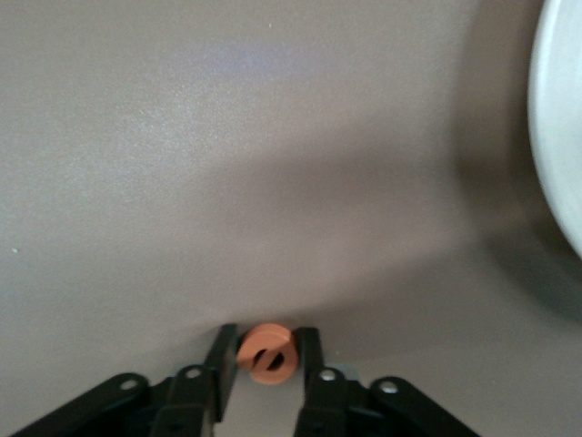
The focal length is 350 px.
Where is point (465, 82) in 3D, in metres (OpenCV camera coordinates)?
(0.066, -0.053, 0.134)

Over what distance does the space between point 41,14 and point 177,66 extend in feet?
0.184

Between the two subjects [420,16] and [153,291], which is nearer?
[420,16]

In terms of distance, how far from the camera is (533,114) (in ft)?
0.367

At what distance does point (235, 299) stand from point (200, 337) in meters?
0.025

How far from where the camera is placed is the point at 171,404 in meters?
0.095

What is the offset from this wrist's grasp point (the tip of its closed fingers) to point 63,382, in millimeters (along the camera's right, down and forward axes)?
(-97, 17, 0)

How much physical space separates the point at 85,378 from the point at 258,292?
0.093 metres

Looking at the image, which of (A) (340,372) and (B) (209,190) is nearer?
(A) (340,372)

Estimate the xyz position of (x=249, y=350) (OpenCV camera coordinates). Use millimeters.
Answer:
(-18, 54, 147)

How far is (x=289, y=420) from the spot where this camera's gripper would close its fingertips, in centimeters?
3.5

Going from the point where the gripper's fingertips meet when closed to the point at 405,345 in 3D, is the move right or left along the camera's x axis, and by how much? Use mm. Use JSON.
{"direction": "right", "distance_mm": 60}

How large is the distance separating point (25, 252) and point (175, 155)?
0.081m

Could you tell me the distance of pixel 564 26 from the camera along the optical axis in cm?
11.3

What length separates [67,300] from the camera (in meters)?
0.156

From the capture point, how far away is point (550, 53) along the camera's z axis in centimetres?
10.9

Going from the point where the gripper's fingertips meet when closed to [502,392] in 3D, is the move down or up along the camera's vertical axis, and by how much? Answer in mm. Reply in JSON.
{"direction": "down", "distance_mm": 19}

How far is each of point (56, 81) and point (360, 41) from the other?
0.121 m

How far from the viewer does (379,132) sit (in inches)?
5.49

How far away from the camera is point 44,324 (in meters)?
0.159

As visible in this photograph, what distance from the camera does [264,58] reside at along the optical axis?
13.6cm

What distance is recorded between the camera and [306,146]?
14.1 cm

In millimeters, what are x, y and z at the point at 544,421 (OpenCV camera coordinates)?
(115, 93, 160)

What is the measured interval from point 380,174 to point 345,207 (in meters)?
0.019

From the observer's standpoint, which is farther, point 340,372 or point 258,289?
point 258,289
